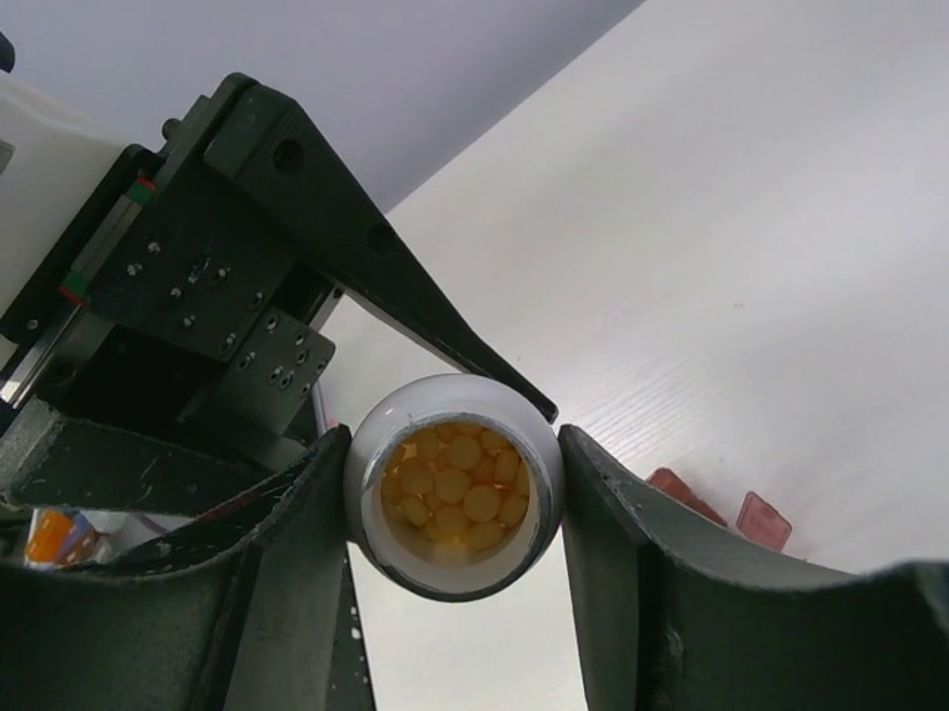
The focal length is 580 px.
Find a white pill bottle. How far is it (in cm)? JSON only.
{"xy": [460, 569], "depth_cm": 12.8}
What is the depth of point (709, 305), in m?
0.42
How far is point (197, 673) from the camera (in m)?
0.06
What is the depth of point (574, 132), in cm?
58.3
